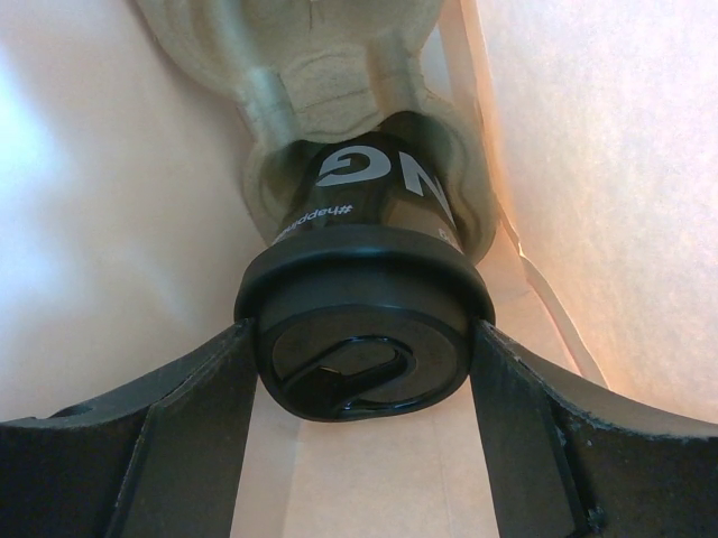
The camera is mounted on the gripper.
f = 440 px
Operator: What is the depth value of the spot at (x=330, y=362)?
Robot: 0.136 m.
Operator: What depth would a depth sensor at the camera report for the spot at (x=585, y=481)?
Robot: The depth is 0.070 m.
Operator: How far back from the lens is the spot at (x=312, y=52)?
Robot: The camera is 0.181 m from the spot at (x=312, y=52).
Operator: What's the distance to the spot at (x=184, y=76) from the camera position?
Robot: 0.182 m from the camera.
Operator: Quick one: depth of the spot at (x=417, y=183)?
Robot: Close to 0.173 m.
